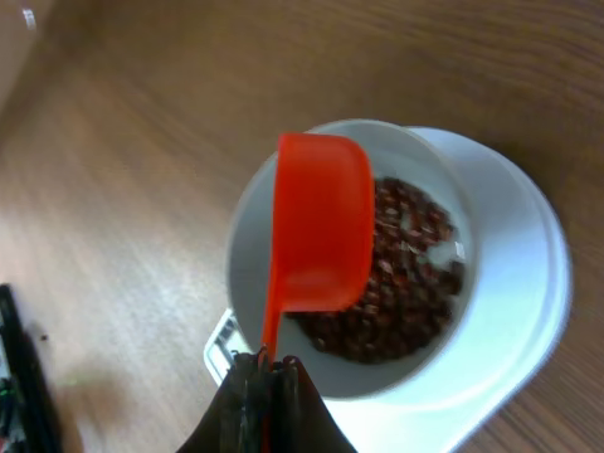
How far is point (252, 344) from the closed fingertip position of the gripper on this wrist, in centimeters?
9.9

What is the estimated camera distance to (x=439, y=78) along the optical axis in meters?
0.263

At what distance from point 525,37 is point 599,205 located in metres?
0.105

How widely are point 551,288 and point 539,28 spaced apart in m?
0.152

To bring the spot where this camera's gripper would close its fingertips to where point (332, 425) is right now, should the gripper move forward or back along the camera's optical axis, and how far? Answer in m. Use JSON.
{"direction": "back", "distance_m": 0.032}

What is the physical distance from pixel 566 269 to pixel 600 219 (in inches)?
1.42

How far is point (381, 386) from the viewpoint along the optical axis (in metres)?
0.160

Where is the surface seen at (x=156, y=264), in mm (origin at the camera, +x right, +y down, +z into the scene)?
(-139, 37, 380)

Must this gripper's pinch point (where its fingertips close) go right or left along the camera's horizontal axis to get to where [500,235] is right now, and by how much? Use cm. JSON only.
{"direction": "right", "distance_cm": 9.2}

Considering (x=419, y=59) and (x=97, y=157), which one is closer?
(x=419, y=59)

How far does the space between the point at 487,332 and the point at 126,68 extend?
506mm

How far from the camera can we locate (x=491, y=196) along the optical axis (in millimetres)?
188

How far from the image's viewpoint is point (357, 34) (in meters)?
0.307

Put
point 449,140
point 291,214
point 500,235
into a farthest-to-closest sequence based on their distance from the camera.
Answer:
point 449,140 > point 500,235 > point 291,214

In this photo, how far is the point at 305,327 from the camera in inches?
8.36

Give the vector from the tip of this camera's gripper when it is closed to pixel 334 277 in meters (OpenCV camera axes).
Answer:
(0.014, -0.023, 0.002)

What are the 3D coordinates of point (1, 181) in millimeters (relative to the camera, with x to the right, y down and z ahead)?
(-527, -78, 677)

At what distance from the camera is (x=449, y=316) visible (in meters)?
0.184

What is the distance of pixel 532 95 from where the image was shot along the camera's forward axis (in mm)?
230

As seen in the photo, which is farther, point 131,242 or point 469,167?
point 131,242

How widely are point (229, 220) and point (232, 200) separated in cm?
1.7

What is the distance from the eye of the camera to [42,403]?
1.452 feet

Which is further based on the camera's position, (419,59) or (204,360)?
(204,360)

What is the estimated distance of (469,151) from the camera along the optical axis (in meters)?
0.198

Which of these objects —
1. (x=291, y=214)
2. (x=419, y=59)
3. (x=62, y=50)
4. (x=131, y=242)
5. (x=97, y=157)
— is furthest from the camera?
(x=62, y=50)

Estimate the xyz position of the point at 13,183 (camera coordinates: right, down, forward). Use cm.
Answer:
(-48.1, -7.2, 64.4)

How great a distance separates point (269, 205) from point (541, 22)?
18.4cm
